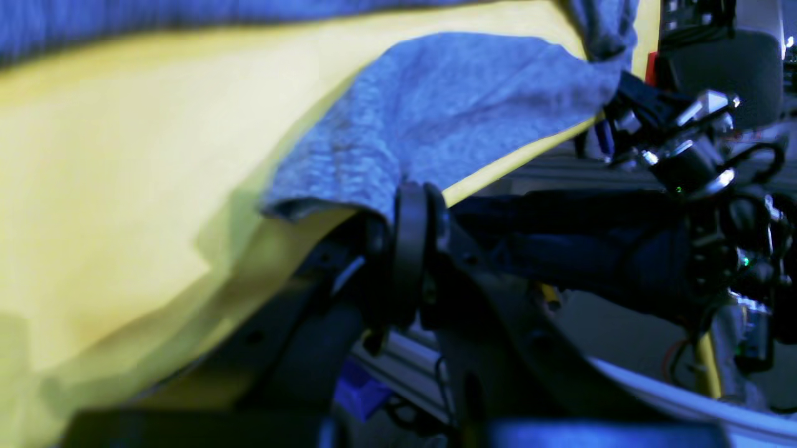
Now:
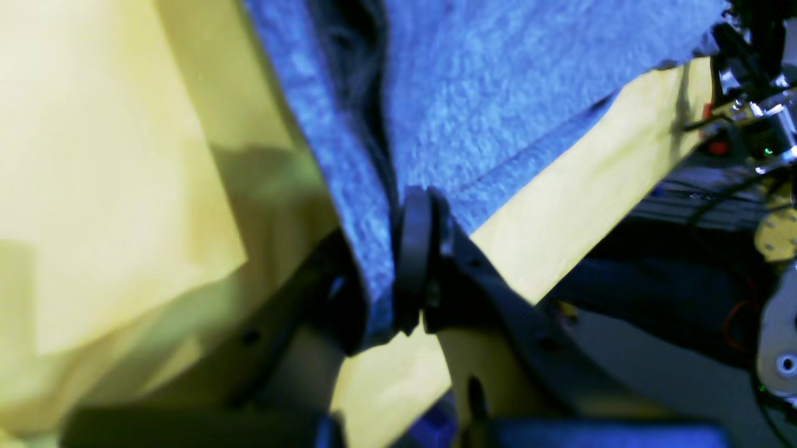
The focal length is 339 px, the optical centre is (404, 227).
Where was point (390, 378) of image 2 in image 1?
[179, 234]
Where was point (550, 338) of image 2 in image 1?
on the gripper
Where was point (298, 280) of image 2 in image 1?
on the gripper
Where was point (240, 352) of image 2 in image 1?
on the gripper
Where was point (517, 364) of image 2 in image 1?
on the gripper
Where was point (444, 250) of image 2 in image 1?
on the gripper
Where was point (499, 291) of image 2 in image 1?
on the gripper
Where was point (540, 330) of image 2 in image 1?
on the gripper
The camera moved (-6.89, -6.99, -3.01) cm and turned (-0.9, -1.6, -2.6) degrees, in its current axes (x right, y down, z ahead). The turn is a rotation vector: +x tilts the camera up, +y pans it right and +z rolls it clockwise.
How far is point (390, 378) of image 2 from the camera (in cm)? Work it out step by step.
In image 1: (179, 234)
Lens distortion: small
With the camera's turn undone = (179, 234) rotated by (0.9, 1.6, 2.6) degrees = (192, 219)
Disparity in x = 192 - 390 = -198 px
Pixels from centre = 192 - 404 = -212 px
Depth = (focal length * move right - pixels from centre * move ahead) / disparity = (339 * (-6.89) - (-212) * (-3.01)) / (-198) = (-2335.71 - 638.12) / (-198) = -2973.83 / (-198) = 15.0 cm
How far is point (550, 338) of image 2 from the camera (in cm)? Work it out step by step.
In image 1: it moves with the camera, so can't triangulate
Depth by eye ~ 6.4 cm
